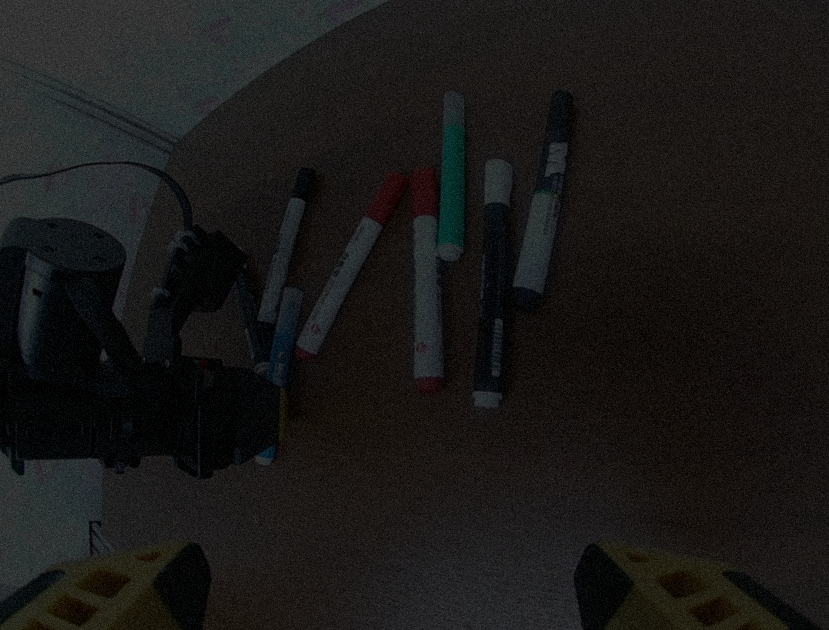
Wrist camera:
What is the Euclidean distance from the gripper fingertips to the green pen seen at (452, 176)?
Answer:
About 0.231 m
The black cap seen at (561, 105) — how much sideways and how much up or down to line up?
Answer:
0.094 m to the right / 0.115 m up
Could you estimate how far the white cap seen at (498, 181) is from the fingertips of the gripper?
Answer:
About 0.213 m
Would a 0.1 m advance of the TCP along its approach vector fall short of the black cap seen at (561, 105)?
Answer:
Yes
